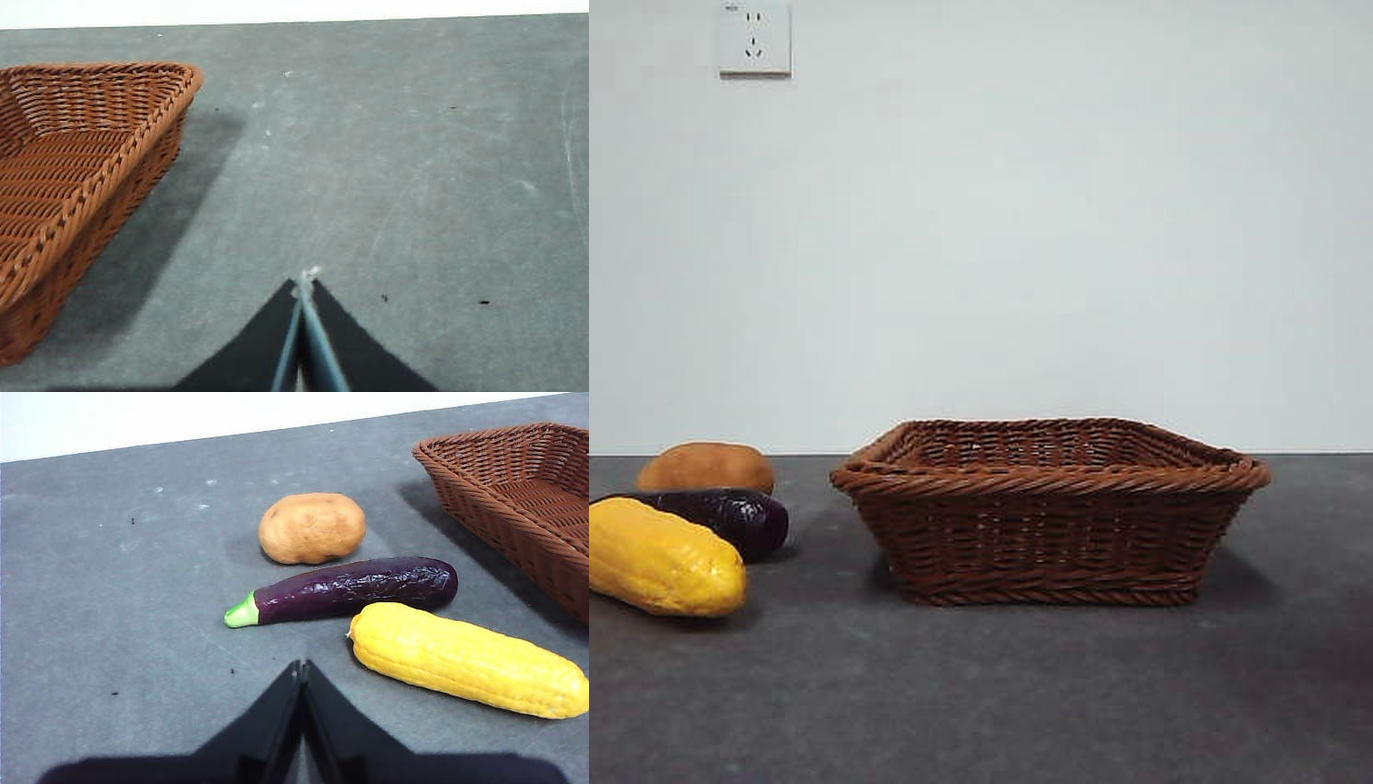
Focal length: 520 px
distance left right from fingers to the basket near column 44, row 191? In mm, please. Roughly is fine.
195 millimeters to the left
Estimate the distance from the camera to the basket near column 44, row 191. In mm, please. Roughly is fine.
392 millimeters
